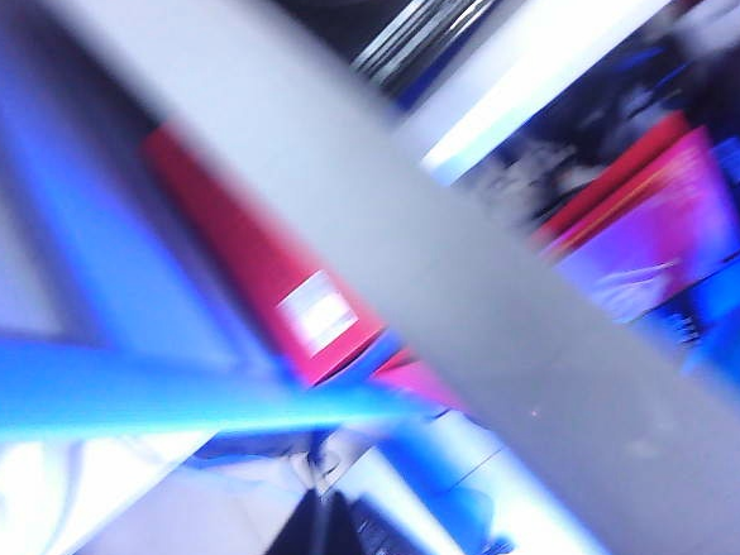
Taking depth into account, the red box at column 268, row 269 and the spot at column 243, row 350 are 89 mm apart.
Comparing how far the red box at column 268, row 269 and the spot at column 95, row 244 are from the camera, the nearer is the spot at column 95, row 244.
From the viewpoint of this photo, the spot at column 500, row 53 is 387 mm away.
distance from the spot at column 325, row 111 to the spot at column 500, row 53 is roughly 301 mm
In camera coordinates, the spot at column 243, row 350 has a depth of 492 mm.
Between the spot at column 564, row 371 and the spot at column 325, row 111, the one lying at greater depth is the spot at column 325, row 111.
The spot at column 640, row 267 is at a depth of 656 mm.
